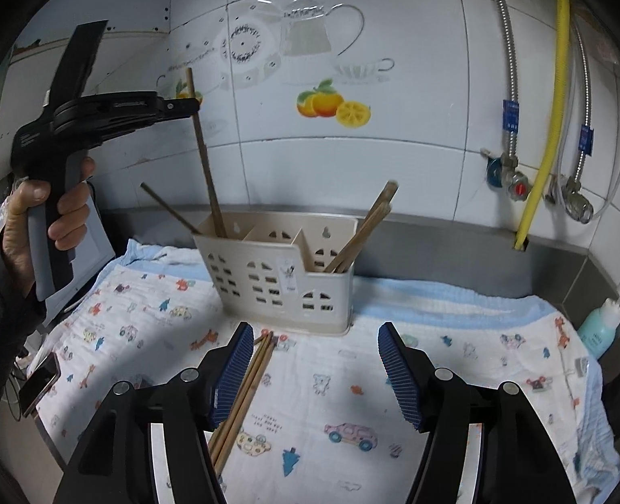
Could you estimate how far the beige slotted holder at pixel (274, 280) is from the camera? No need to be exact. 0.28 m
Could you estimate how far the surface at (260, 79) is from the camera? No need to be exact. 0.29 m
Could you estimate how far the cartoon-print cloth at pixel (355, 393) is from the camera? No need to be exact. 0.24 m
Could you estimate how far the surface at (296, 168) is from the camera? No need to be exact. 0.36 m
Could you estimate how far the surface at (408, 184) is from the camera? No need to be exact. 0.32 m
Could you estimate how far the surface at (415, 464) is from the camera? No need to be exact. 0.16 m
